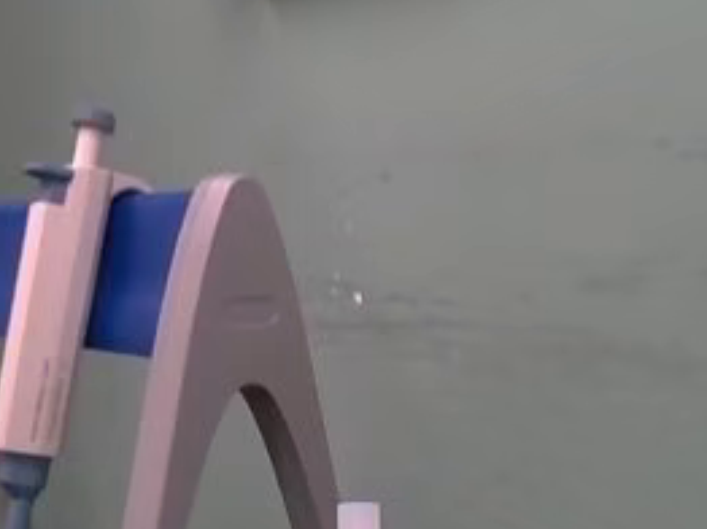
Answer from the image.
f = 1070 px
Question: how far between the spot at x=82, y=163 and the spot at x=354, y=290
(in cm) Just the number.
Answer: 45

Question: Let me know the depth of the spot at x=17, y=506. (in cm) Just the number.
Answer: 42

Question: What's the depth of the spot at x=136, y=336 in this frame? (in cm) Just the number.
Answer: 42

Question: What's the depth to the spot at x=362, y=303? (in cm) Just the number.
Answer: 86

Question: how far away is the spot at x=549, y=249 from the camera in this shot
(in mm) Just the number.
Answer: 742

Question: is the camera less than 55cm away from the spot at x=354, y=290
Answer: No

